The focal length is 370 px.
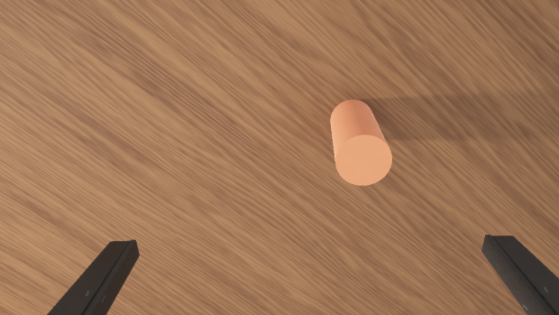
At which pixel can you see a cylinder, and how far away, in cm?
(359, 143), 24.5 cm

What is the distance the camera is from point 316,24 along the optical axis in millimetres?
299

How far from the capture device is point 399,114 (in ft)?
1.058

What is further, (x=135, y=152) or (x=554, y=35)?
(x=135, y=152)

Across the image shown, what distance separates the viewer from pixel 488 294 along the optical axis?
1.292ft

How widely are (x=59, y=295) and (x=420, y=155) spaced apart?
444 millimetres

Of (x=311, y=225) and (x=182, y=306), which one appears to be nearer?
(x=311, y=225)

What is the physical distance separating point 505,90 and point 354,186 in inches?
5.90

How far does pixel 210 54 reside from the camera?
0.316 metres

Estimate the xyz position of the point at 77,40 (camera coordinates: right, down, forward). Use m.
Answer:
(-0.175, -0.102, 0.320)

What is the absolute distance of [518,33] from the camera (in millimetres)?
288

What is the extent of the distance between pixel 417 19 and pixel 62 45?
0.301 meters

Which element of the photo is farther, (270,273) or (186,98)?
(270,273)

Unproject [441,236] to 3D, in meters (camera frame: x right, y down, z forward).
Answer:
(0.161, 0.078, 0.369)

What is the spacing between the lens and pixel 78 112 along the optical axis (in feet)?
1.142

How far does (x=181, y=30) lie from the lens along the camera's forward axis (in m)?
0.309

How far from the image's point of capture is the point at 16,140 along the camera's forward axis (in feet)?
1.202

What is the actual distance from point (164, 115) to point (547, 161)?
0.347m
